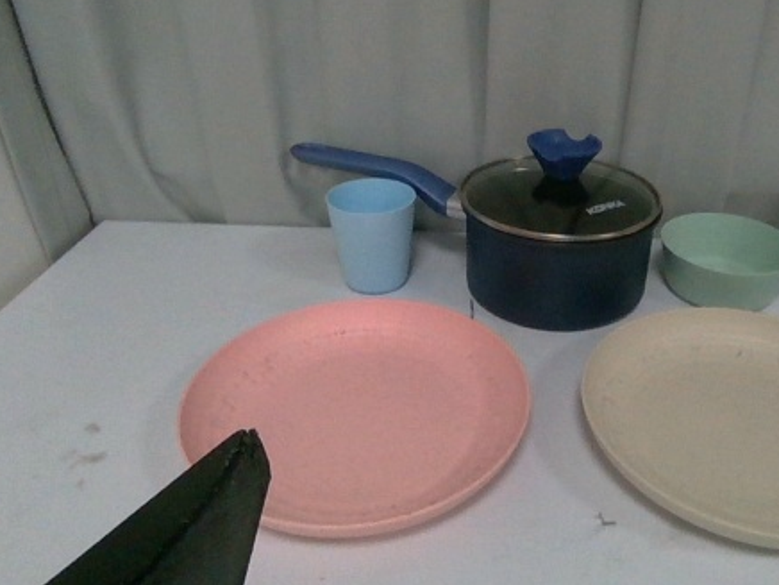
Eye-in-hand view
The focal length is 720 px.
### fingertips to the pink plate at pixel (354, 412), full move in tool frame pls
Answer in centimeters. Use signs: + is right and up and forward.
[-9.2, -25.1, 30.6]

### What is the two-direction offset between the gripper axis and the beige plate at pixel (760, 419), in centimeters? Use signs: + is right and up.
[18.5, -25.0]

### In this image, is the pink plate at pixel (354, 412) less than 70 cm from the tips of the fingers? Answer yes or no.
Yes.

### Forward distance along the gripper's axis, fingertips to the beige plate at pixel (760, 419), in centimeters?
29.7

